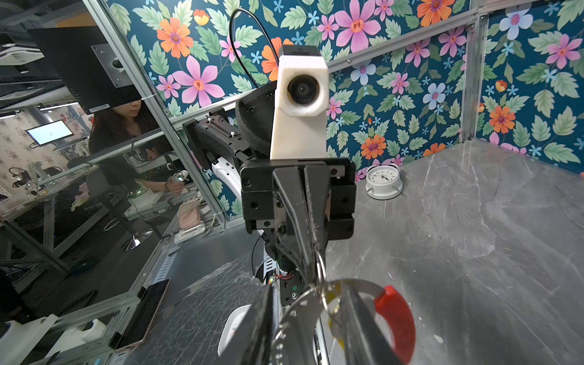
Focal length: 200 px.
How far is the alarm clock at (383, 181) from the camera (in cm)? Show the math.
Physical size ≈ 12.0 cm
Edges: (380, 164), (386, 199)
Size in the image = sqrt((386 - 380)^2 + (199 - 164)^2) = 36 px
Depth = focal length * physical size / size in the image = 200 * 12.0 / 36 = 66.7 cm
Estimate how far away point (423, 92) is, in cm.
74.5
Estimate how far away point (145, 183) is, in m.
1.109
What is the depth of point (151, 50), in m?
0.561
